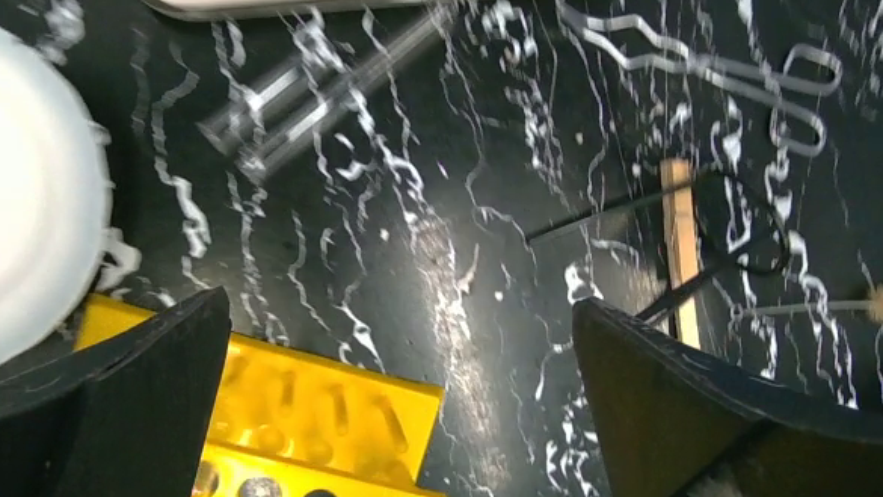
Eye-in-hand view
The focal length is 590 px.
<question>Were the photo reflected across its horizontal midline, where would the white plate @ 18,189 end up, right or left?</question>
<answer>Left.</answer>
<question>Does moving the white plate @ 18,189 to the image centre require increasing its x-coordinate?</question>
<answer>Yes.</answer>
